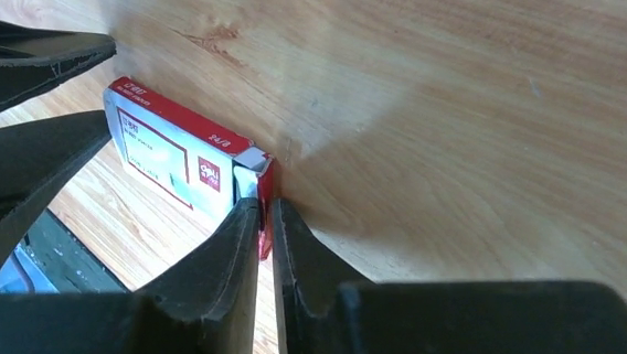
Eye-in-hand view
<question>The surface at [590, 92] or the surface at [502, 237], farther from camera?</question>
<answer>The surface at [502, 237]</answer>
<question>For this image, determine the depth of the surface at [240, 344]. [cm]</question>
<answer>Approximately 9.6 cm</answer>
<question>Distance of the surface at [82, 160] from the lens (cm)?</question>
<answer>Approximately 16.5 cm</answer>
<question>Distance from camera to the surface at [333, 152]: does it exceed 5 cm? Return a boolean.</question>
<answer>True</answer>
